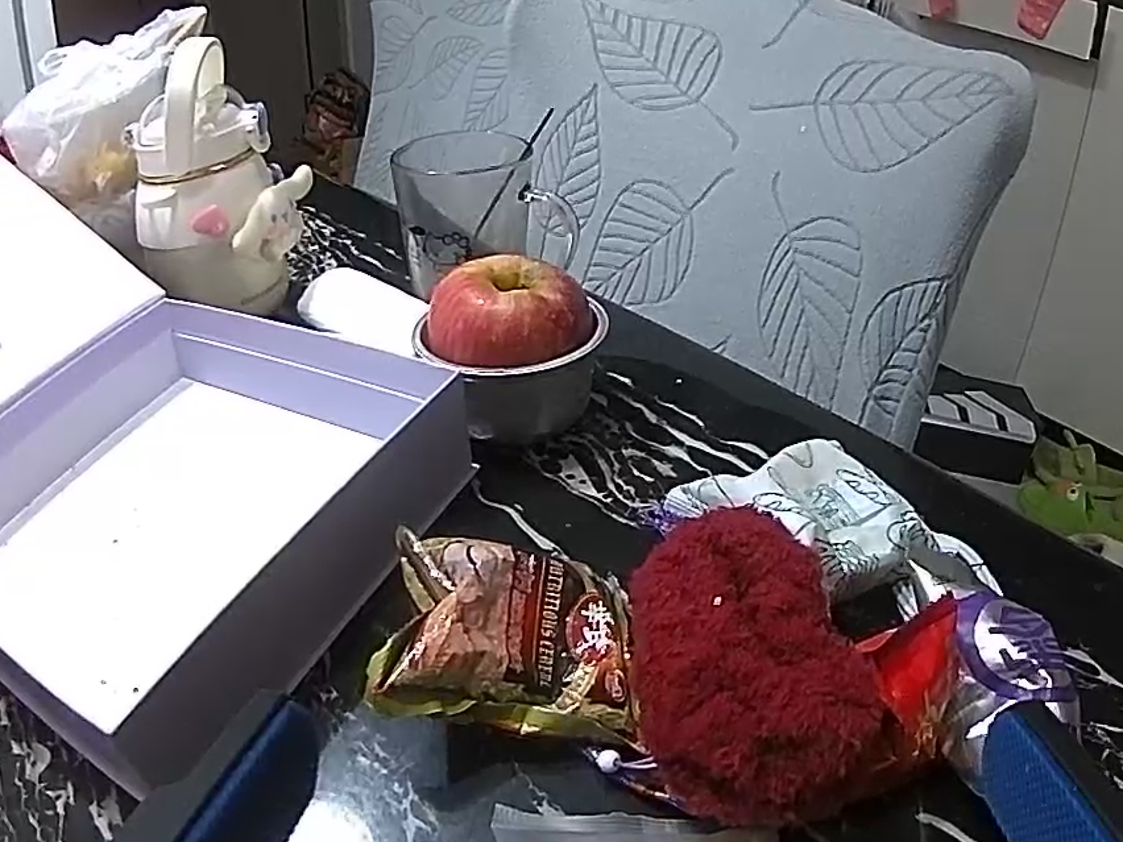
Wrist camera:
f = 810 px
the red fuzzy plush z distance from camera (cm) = 20.6
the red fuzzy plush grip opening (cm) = 6.4
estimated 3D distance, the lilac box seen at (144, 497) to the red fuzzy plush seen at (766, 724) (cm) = 33.1
